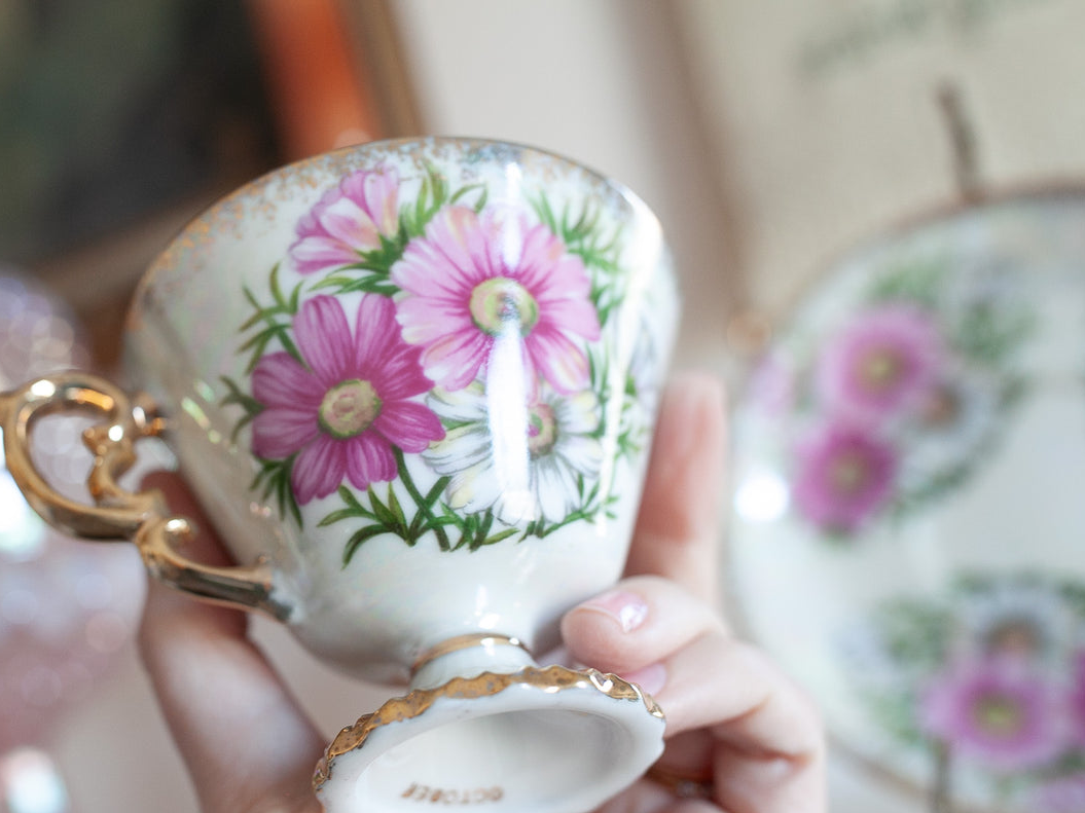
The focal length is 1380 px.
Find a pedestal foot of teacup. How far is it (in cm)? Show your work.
Pixel: (489, 753)
Edge pixels: (316, 786), (660, 718)
Span in the image = √((660 − 316)² + (786 − 718)²) = 351 px
True span ≈ 4.9 cm
Depth = focal length × true span ÷ span in the image = 1380 × 4.9 ÷ 351 = 19.3 cm
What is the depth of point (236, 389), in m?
0.185
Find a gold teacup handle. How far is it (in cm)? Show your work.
Pixel: (109, 490)
Edge pixels: (11, 390), (282, 619)
Span in the image = √((282 − 11)² + (619 − 390)²) = 355 px
True span ≈ 5.0 cm
Depth = focal length × true span ÷ span in the image = 1380 × 5.0 ÷ 355 = 19.4 cm
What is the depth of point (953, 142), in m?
0.292
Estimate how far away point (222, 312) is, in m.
0.183
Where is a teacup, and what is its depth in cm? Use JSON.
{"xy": [406, 459], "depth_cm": 17.7}
